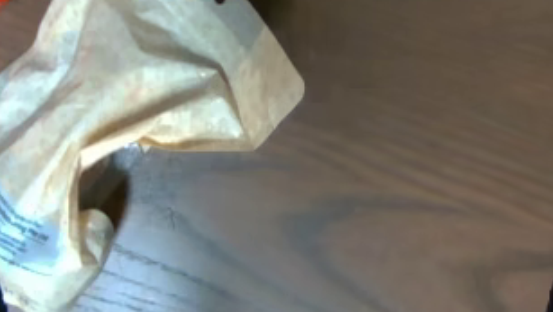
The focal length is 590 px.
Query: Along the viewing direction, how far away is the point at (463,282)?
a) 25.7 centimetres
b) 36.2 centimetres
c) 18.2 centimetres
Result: b
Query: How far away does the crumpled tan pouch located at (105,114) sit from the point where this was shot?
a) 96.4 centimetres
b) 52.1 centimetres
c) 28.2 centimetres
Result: c
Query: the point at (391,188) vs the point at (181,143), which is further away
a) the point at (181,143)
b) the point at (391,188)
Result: b
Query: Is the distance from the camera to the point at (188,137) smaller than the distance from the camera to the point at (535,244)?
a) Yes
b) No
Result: a
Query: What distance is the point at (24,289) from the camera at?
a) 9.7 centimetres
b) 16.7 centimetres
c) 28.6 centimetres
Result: c
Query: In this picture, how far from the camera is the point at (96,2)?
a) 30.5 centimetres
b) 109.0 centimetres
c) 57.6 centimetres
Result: a
